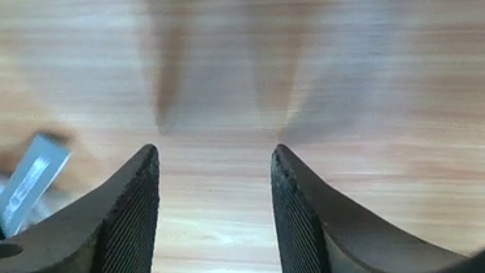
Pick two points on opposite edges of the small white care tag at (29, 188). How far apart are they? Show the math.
Real size ≈ 1.2 cm
Edge pixels: (11, 178), (40, 195)
Apparent size = √((40 - 11)² + (195 - 178)²) = 34 px
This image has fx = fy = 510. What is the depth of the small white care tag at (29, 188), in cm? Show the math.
Distance = focal length × real size / apparent size = 510 × 1.2 / 34 = 18.0 cm
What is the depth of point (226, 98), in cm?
13.1
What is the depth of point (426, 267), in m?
0.065
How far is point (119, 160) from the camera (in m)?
0.173
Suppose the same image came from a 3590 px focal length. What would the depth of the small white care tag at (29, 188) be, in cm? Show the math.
Distance = focal length × real size / apparent size = 3590 × 1.2 / 34 = 126.7 cm
